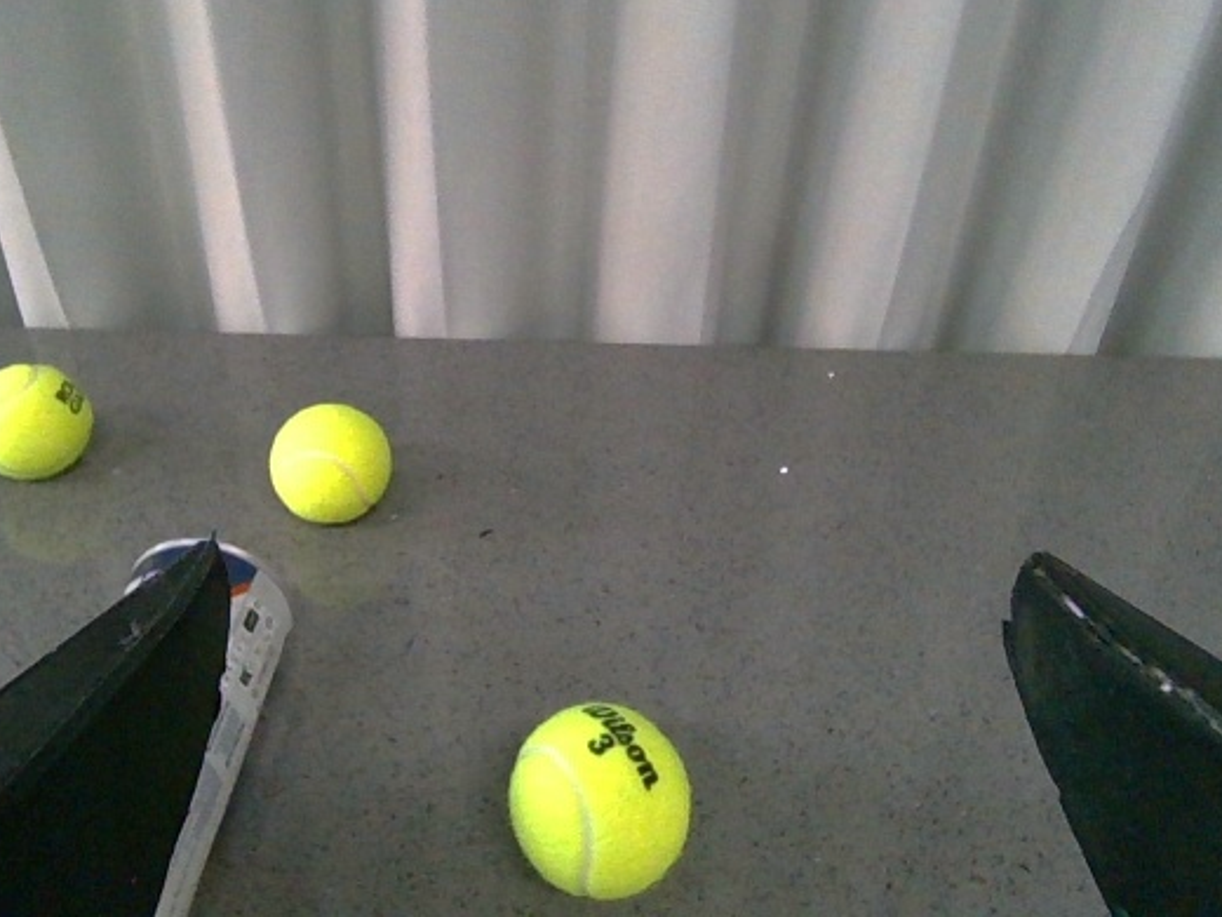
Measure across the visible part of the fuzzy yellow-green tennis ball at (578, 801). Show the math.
Actual span ≈ 6.6 cm
Edge pixels: (511, 801), (689, 801)
Span in pixels = 689 - 511 = 178 px
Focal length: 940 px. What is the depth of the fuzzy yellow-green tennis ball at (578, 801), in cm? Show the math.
Depth = focal length · actual span / span in pixels = 940 · 6.6 / 178 = 34.9 cm
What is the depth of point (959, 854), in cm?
36.8
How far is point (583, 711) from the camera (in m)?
0.36
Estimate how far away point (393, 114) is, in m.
0.64
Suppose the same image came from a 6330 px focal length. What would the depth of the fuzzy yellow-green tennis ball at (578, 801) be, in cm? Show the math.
Depth = focal length · actual span / span in pixels = 6330 · 6.6 / 178 = 234.7 cm
